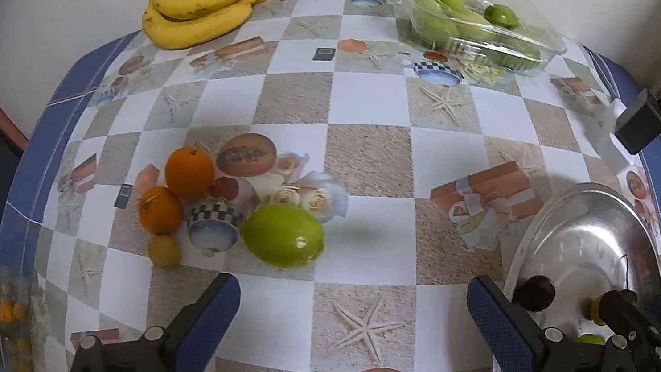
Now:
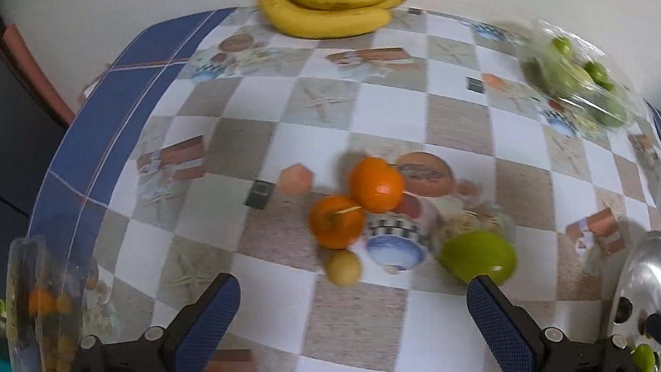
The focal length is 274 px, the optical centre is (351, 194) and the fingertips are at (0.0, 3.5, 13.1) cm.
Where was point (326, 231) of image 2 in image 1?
[144, 219]
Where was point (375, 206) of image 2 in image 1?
[182, 192]
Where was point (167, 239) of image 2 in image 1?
[73, 243]
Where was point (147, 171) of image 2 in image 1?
[63, 189]
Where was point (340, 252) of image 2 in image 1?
[158, 237]
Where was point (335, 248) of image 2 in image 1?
[155, 234]
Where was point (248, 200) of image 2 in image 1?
[116, 202]
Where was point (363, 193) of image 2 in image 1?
[172, 182]
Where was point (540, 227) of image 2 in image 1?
[388, 194]
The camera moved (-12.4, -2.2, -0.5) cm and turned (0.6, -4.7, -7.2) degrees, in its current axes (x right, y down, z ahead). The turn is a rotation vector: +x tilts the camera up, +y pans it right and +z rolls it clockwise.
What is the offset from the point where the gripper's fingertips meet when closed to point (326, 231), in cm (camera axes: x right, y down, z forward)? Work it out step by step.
In image 1: (144, 219)
Lens distortion: too large to triangulate
Estimated depth ~ 17.5 cm
Right of the camera = (x - centre x) * depth / focal length = (326 - 351) * 17.5 / 274 = -1.6 cm
Down from the camera = (y - centre y) * depth / focal length = (231 - 194) * 17.5 / 274 = 2.4 cm
Offset = (right, down, depth) - fingertips = (-1.6, 2.4, 17.5) - (0.0, 3.5, 13.1) = (-1.6, -1.1, 4.4) cm
Would closing now pinch that exact spot? no
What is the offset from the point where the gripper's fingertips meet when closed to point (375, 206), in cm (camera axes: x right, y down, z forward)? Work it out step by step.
In image 1: (182, 192)
Lens distortion: too large to triangulate
Estimated depth ~ 18.7 cm
Right of the camera = (x - centre x) * depth / focal length = (375 - 351) * 18.7 / 274 = 1.6 cm
Down from the camera = (y - centre y) * depth / focal length = (206 - 194) * 18.7 / 274 = 0.8 cm
Offset = (right, down, depth) - fingertips = (1.6, 0.8, 18.7) - (0.0, 3.5, 13.1) = (1.6, -2.7, 5.6) cm
Would closing now pinch that exact spot? no
